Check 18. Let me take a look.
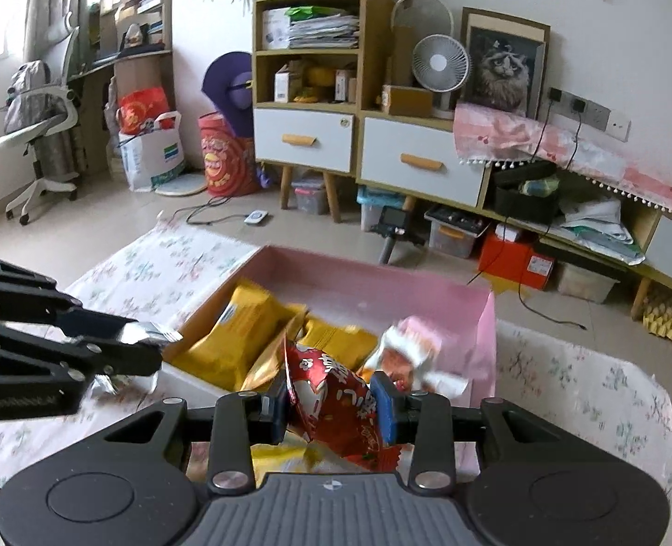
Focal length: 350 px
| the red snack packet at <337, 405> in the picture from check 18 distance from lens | 0.12 m |
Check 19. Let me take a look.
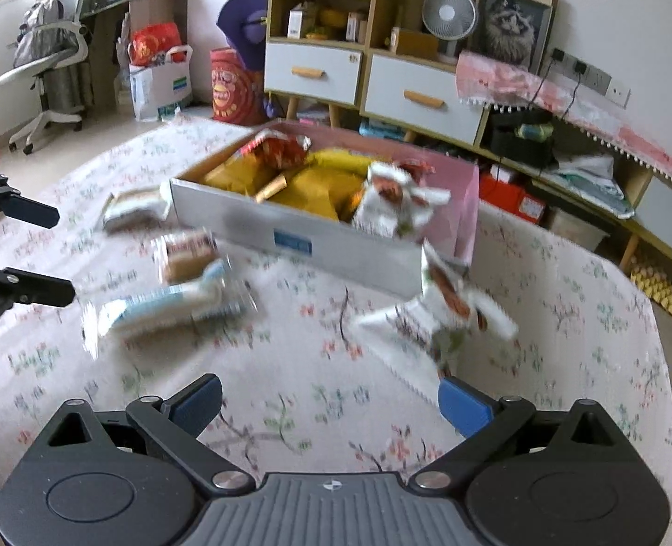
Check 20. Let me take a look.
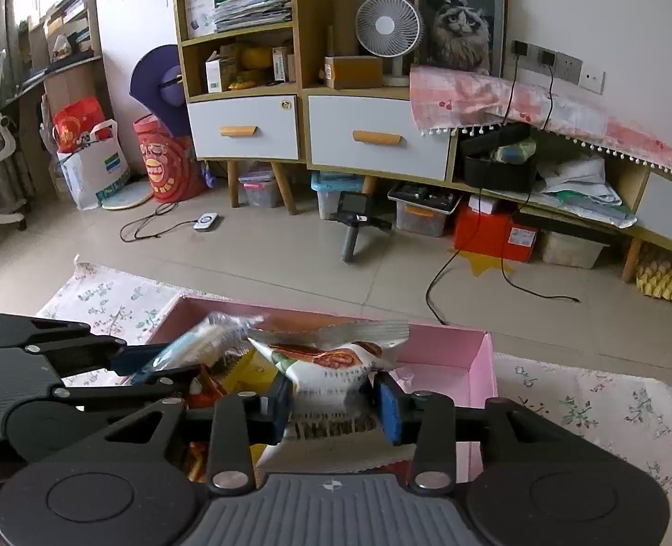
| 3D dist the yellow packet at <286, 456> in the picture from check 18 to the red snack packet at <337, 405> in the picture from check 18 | 0.11 m |
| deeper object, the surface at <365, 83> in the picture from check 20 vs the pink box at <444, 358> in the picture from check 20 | the surface at <365, 83> in the picture from check 20 |
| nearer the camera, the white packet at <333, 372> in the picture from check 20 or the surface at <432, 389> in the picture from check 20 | the white packet at <333, 372> in the picture from check 20 |
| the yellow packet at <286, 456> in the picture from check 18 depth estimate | 0.20 m |
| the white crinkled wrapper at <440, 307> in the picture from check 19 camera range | 0.18 m |
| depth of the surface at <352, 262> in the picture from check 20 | 0.91 m |
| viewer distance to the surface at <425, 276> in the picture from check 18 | 0.34 m |
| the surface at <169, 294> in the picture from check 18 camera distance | 0.38 m |
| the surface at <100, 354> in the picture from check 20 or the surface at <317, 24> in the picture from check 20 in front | the surface at <100, 354> in the picture from check 20 |
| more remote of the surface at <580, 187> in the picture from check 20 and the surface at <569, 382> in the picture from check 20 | the surface at <580, 187> in the picture from check 20 |
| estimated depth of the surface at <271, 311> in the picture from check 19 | 0.23 m |
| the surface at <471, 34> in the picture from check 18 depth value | 0.85 m |
